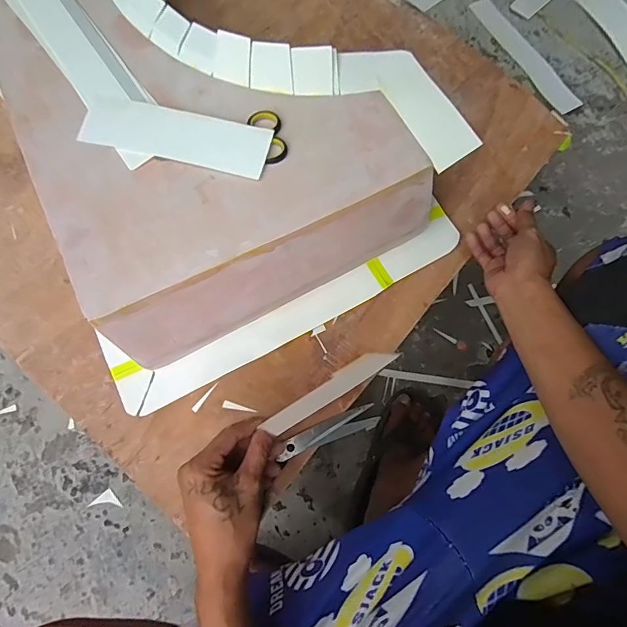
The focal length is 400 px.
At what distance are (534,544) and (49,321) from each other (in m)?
0.593

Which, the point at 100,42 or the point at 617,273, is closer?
the point at 617,273

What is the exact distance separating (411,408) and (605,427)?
0.397 meters

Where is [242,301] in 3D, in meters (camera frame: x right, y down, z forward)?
(-0.079, -0.014, 0.454)

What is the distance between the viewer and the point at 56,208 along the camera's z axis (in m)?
0.422

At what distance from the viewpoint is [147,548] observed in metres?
0.669

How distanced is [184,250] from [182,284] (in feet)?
0.123

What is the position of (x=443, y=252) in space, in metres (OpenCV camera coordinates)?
(0.176, -0.083, 0.546)

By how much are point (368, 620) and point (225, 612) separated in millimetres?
122

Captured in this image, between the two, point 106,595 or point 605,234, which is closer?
point 106,595

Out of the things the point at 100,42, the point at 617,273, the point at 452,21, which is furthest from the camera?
the point at 452,21

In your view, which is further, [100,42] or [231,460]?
[100,42]

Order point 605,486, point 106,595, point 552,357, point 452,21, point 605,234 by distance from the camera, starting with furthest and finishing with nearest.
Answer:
point 452,21 > point 605,234 > point 106,595 > point 552,357 > point 605,486

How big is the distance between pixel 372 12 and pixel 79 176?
0.555 m

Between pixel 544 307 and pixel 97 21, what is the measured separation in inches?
24.11

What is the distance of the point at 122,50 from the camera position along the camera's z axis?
482mm

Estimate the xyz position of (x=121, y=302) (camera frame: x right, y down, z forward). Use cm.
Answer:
(-18.8, -1.1, 39.5)

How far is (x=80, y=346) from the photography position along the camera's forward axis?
52.5 cm

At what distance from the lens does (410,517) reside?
1.246ft

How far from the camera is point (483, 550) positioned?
34.8cm

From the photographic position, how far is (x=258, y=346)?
521 millimetres

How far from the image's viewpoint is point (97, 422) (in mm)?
491

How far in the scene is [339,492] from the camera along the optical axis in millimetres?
699
